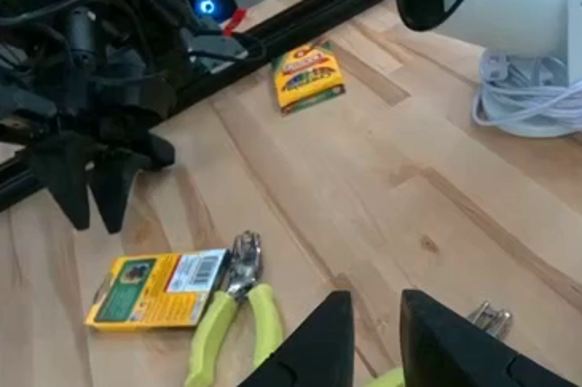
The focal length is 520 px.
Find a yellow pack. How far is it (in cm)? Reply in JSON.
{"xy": [308, 74], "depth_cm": 57.5}
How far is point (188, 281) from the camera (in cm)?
40.3
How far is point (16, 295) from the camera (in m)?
0.479
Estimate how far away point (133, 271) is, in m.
0.433
